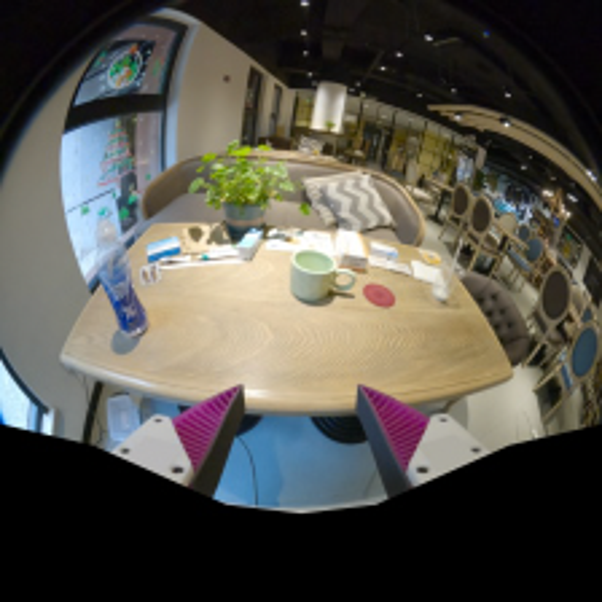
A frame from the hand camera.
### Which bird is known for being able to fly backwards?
The hummingbird

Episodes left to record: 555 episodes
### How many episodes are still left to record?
There are 555 episodes left to record.

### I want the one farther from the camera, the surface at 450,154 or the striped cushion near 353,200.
The surface at 450,154.

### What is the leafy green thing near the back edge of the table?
A potted plant

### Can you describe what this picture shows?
A gripper with two purple ridged fingers faces a wooden table holding a pale green mug, a red coaster, a bottle and a potted plant, with a sofa and many chairs in a café-like room behind it.

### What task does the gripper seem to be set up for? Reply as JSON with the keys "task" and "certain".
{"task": "handling items on a café table, perhaps placing a mug on a coaster", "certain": false}

